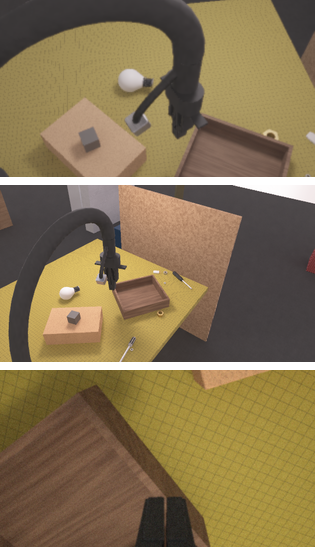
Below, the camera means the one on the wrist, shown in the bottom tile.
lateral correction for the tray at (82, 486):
left
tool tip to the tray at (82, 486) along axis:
10.8 centimeters
